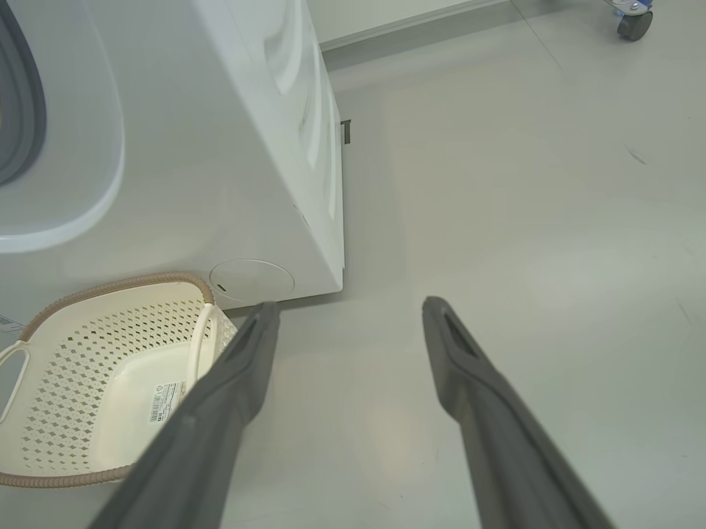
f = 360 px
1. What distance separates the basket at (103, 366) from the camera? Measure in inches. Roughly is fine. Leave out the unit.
21
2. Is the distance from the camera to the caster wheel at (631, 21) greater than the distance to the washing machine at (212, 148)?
yes
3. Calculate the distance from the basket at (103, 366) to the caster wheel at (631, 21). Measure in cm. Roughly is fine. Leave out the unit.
110
